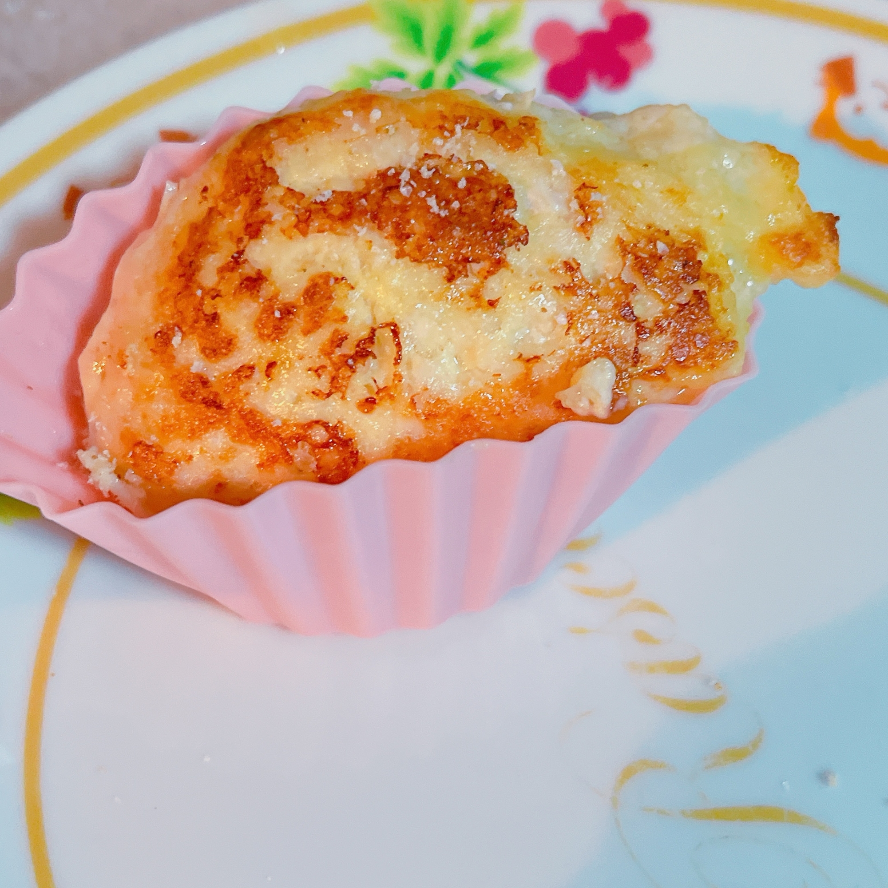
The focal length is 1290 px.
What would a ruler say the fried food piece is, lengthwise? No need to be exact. approx. 0.07 m
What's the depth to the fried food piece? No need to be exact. approx. 0.12 m
